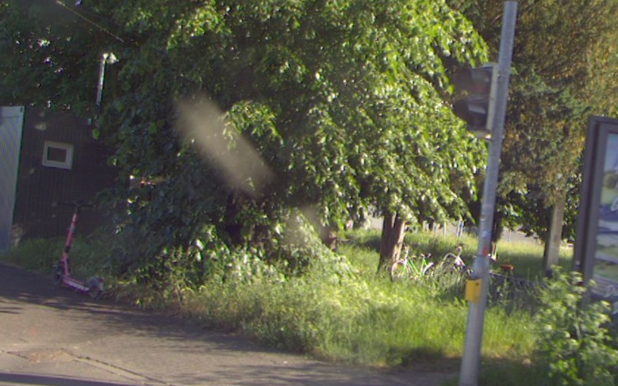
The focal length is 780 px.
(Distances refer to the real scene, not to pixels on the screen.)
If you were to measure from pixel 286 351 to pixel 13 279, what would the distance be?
5377 mm

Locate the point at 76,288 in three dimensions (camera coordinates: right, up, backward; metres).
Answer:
(-3.22, -1.30, -11.33)

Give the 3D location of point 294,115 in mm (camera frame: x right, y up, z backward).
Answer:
(-155, 918, -9861)

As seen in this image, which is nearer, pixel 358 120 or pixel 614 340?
pixel 614 340

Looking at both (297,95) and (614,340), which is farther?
(297,95)

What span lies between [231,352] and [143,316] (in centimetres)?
201

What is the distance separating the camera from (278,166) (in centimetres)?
1130

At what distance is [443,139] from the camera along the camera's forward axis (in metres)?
11.1

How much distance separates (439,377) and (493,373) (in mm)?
602

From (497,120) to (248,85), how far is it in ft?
14.7

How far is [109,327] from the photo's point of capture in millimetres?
9034

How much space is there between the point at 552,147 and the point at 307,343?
7637mm

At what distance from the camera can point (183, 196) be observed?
10.9m

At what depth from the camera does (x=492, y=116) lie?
22.1 ft

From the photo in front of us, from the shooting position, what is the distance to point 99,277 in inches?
419

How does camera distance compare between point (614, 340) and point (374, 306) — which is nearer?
point (614, 340)

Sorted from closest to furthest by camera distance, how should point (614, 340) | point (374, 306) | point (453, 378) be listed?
point (614, 340) → point (453, 378) → point (374, 306)

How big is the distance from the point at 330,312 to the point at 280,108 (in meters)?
2.51

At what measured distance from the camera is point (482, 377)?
7.10 m

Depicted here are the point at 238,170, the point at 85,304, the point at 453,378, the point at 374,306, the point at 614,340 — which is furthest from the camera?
the point at 238,170

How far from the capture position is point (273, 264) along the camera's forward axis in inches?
462

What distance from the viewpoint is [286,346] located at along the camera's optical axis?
27.7ft

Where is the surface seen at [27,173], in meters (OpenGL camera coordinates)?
(-5.00, 0.32, -14.78)
